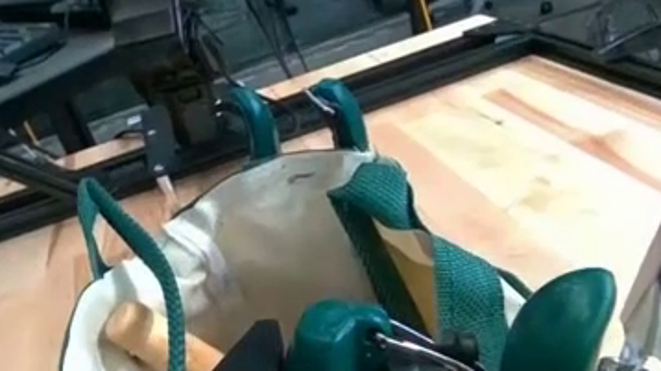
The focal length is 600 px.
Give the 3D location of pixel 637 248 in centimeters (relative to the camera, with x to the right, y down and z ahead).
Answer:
(18.3, 3.9, 37.6)

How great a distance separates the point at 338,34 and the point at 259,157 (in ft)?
12.135

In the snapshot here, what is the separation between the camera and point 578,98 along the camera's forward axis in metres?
0.565

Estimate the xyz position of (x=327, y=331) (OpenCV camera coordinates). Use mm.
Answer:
(0, 20, 81)

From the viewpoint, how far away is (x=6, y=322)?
44.0 cm

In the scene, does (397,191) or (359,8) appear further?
(359,8)

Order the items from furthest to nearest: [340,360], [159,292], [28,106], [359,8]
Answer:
[359,8] > [28,106] > [159,292] > [340,360]

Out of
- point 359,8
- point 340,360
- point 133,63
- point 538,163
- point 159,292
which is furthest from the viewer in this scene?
point 359,8

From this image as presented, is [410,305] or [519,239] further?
[519,239]

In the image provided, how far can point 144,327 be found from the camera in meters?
0.190

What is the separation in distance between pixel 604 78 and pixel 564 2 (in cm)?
321.5

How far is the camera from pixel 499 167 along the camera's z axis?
19.30 inches

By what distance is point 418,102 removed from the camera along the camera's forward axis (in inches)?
25.07

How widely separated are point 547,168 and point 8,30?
1029 mm

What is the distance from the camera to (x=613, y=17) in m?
1.555

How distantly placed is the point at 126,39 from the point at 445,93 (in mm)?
320

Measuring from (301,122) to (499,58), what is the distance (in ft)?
0.726

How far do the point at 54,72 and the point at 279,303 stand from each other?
0.803m

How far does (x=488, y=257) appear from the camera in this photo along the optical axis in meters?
0.396

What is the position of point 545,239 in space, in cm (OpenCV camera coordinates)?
(13.8, 3.6, 40.2)

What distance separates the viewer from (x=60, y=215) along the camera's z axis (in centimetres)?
57.4

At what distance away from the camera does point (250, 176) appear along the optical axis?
0.243m

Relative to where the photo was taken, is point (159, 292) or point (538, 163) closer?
point (159, 292)
